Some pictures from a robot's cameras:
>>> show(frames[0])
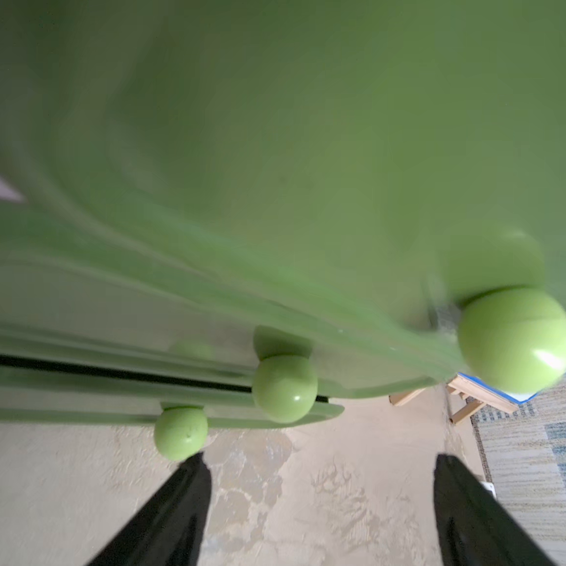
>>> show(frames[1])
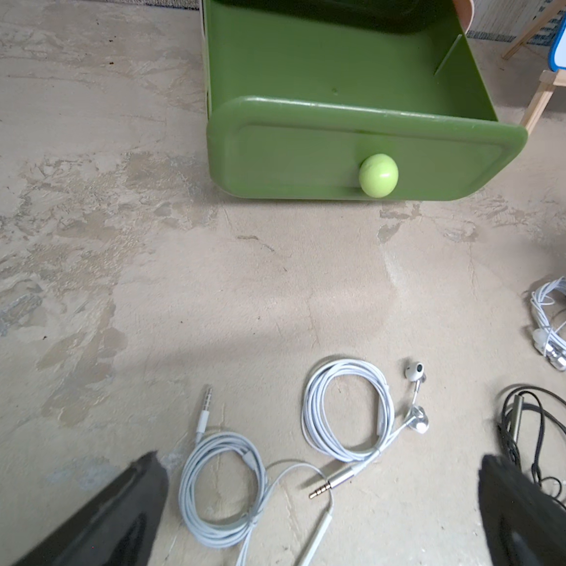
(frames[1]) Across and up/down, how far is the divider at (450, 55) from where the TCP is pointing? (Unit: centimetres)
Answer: 10.3cm right, 12.4cm up
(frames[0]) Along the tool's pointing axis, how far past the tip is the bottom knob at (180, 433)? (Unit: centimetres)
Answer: 3.9cm
